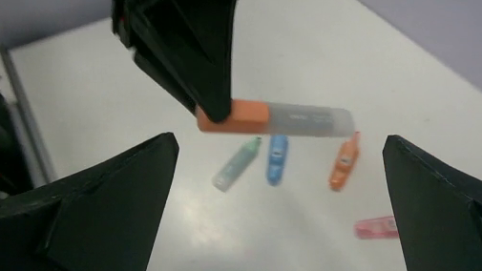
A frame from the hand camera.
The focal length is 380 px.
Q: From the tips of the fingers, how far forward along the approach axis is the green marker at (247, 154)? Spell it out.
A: nine inches
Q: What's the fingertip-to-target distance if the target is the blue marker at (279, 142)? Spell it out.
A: eighteen inches
